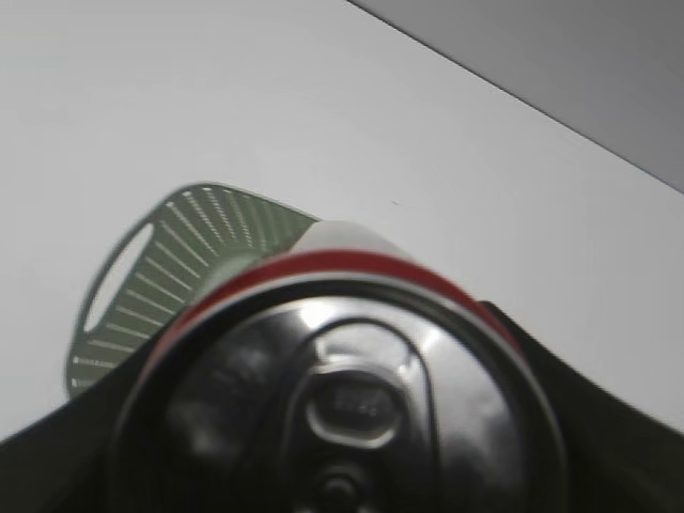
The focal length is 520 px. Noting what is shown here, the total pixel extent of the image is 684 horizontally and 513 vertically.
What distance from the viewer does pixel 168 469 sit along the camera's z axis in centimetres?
7.4

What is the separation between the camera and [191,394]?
0.074 meters

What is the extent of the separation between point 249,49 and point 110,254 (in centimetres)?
19.9

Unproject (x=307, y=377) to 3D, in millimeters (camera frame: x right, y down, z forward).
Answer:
(-5, 20, 73)

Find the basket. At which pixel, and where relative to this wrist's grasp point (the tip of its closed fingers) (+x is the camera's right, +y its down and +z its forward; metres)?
(140,290), offset (-0.145, 0.013, 0.257)

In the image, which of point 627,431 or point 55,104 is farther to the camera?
point 55,104

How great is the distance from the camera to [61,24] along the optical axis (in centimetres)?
45.1

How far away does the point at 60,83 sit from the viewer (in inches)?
16.98

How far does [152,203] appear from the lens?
1.302ft

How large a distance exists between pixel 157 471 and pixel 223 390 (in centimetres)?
1.5

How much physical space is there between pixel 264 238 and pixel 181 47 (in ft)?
0.611

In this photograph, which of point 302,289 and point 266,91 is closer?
point 302,289

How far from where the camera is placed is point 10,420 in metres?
0.353

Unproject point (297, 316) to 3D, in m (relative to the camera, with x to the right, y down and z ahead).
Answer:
(-0.007, 0.011, 0.075)

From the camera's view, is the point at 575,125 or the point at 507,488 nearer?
the point at 507,488

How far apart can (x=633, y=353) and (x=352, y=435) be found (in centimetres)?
33.8

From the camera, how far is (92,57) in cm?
43.8

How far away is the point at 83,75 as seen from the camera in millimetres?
433
